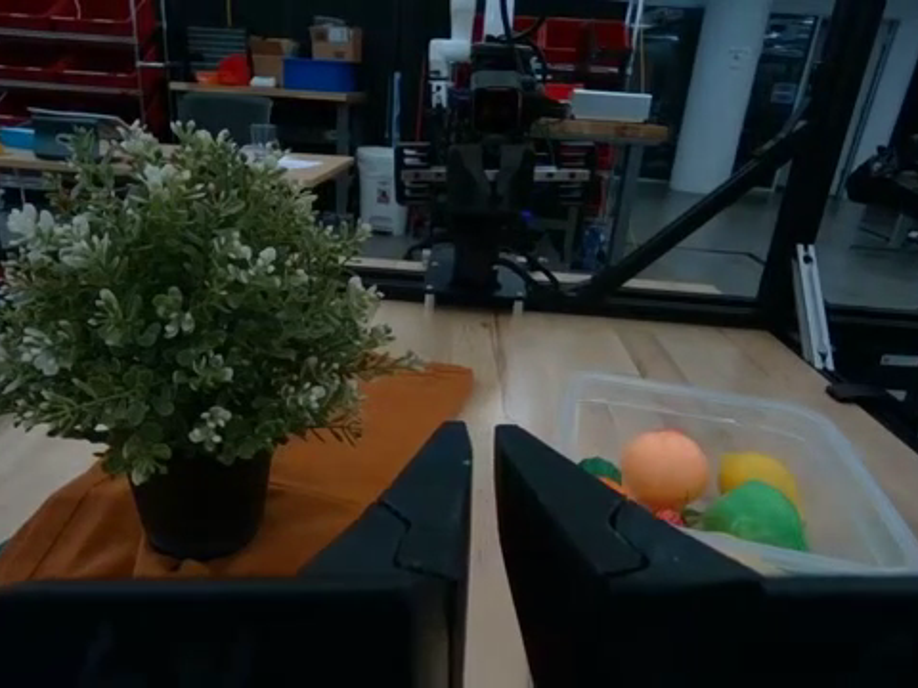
<question>How far apart are the jaw tips and the orange cloth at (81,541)? Answer in mm. Answer in JSON.</question>
<answer>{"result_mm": 318}</answer>
